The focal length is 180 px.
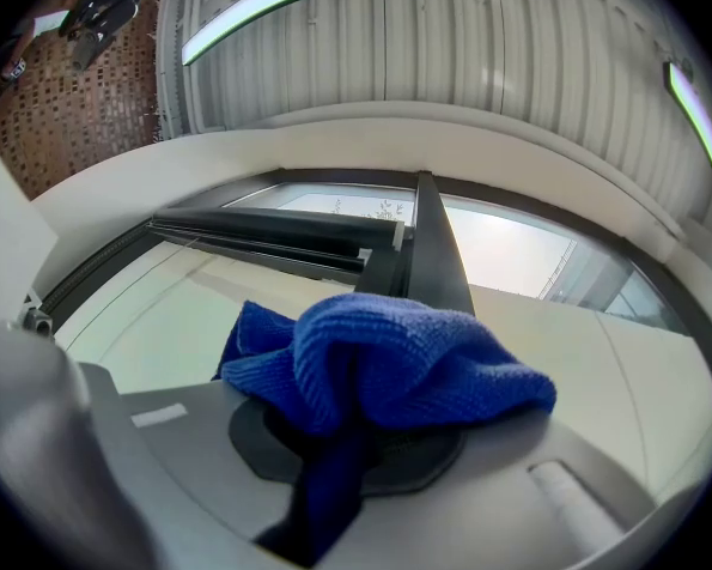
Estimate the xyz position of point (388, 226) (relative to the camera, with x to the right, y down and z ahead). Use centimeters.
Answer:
(4.3, -7.7, 23.2)

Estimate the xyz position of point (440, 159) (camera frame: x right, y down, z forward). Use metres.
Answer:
(0.460, -0.661, 0.790)

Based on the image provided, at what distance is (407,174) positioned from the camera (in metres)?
0.888

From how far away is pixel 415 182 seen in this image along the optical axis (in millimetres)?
889

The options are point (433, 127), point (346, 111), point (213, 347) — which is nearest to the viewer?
point (213, 347)

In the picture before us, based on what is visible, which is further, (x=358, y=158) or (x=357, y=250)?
(x=358, y=158)

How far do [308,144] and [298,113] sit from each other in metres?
0.267

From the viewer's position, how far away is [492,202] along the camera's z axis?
2.600 ft

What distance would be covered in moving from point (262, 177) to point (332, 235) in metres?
1.040

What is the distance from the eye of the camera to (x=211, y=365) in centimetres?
19.4

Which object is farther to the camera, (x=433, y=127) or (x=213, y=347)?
(x=433, y=127)

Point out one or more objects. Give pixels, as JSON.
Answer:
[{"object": "light strip", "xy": [243, 14]}, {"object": "cloth", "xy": [388, 355]}]

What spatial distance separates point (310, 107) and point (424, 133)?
842mm

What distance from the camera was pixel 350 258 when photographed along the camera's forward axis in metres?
0.247

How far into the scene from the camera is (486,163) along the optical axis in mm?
719

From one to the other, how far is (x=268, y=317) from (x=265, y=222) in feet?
0.819

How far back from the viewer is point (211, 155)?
0.597m

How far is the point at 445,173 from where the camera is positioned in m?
0.826
